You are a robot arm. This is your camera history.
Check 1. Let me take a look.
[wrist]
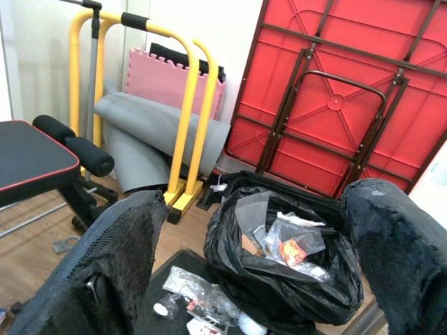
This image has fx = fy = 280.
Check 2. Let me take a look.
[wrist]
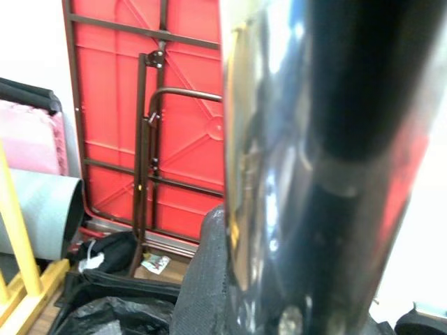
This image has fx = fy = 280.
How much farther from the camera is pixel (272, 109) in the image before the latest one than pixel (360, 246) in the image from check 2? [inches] 47.6 inches
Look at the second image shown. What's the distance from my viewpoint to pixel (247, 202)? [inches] 3.1 inches
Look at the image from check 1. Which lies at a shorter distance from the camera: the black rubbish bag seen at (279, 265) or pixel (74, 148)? pixel (74, 148)
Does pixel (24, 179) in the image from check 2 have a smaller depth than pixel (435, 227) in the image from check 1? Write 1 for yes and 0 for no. 0
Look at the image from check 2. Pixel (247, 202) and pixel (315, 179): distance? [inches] 0.8 inches
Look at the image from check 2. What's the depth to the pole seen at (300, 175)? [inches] 2.8 inches
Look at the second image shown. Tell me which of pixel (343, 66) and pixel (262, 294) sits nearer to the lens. pixel (343, 66)
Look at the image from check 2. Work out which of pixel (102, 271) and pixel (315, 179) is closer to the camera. pixel (315, 179)
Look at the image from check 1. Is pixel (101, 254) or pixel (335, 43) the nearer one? pixel (101, 254)
